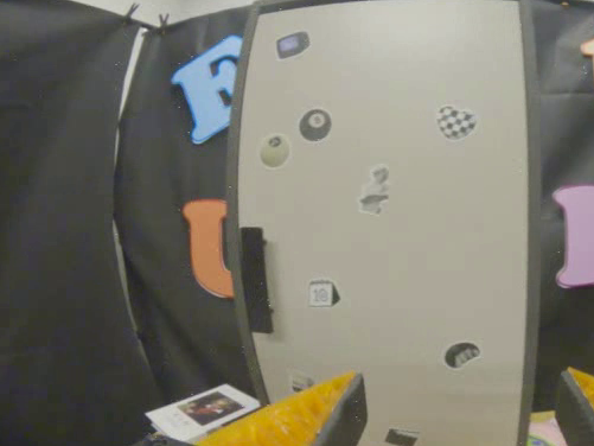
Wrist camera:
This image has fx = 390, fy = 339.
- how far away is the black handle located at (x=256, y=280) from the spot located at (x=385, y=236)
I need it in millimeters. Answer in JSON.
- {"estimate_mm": 186}
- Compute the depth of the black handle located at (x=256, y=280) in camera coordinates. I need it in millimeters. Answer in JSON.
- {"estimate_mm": 515}
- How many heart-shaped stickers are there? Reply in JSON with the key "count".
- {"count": 1}
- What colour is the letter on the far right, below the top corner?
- The letter is light purple.
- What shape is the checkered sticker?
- a heart
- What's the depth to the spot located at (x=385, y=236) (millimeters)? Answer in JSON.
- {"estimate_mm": 452}
